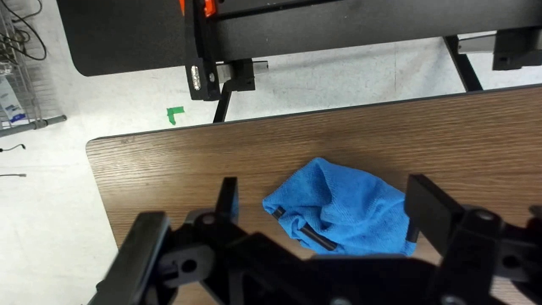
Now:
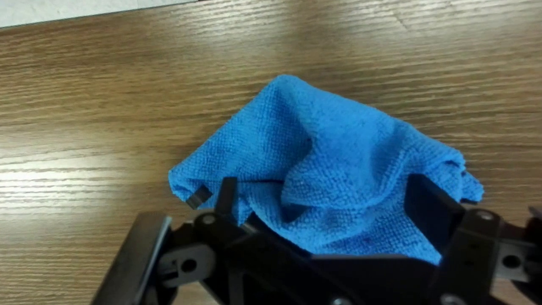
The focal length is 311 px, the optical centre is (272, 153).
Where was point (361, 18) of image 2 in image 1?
[359, 126]
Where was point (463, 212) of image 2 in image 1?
on the gripper
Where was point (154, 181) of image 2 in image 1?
[254, 203]
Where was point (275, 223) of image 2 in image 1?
[317, 229]
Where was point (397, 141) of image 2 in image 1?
[375, 192]
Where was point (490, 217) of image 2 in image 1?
on the gripper
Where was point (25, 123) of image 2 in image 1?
[187, 174]
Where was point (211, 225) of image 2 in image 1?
on the gripper
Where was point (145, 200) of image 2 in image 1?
[249, 212]
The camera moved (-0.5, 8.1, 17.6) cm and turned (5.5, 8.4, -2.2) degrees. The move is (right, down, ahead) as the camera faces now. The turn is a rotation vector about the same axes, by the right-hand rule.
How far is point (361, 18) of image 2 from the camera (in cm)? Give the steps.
Match in image 1: (359, 126)
Lens distortion: small
With the camera's turn undone = (359, 126) rotated by (-5.5, -8.4, 2.2) degrees = (312, 159)
Disparity in y = 159 − 18 = 141 px
Pixels from centre = 159 − 153 = 6 px
Depth = (focal length × move down − pixels from centre × move ahead) / disparity = (311 × 8.1 − 6 × 17.6) / 141 = (2519.1 − 105.6) / 141 = 2413.5 / 141 = 17.1 cm
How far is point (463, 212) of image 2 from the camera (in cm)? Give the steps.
Match in image 1: it moves with the camera, so can't triangulate
Estimated depth ≈ 12.4 cm
